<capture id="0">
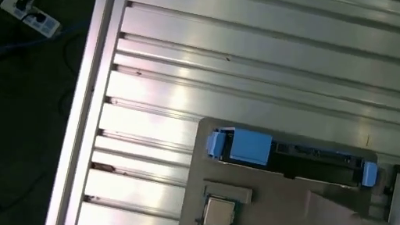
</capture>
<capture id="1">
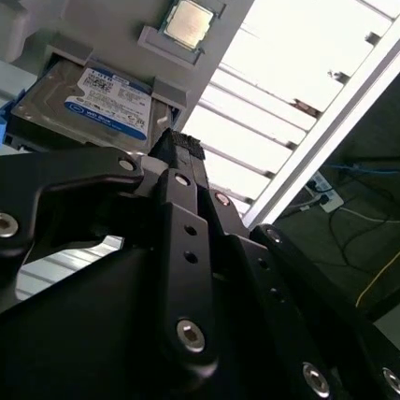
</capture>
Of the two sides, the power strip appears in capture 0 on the left.
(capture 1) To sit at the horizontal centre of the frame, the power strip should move left.
